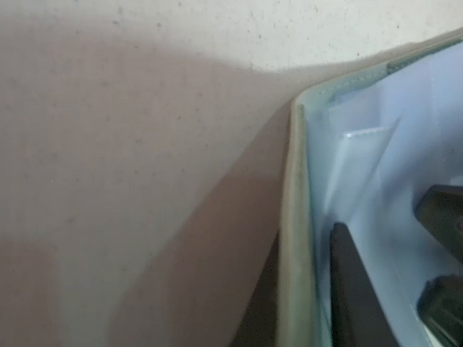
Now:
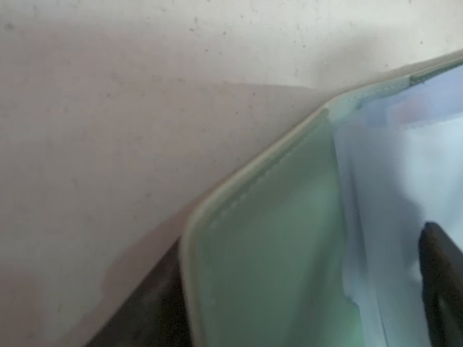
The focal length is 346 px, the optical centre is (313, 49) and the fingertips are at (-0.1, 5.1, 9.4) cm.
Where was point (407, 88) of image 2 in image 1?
[384, 77]
